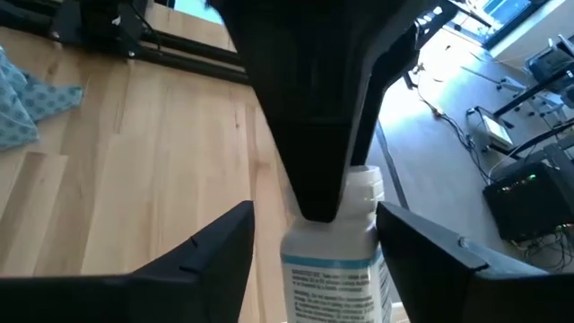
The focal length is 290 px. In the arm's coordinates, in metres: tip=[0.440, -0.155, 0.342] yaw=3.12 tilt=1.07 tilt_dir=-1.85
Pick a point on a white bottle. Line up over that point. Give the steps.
White bottle: at (335, 274)
Where the gripper would land: (319, 211)
Offset right in the picture ~ 0.007 m
Offset up in the picture ~ -0.022 m
Picture right, in the arm's axes = (cos(yaw), sin(yaw)) = (cos(3.12), sin(3.12)) = (-1.000, 0.022)
Picture up, in the arm's axes = (-sin(yaw), cos(yaw)) = (-0.022, -1.000)
Move = offset right * picture right + offset up * picture up = 0.007 * (-1.000, 0.022) + (-0.022) * (-0.022, -1.000) = (-0.007, 0.022) m
Goal = tip + move = (0.440, -0.155) + (-0.007, 0.022) = (0.433, -0.133) m
Distance to move = sqrt((-0.007)**2 + 0.022**2) = 0.023 m
Lined up already (within 0.02 m)? 0.023 >= 0.02, so no
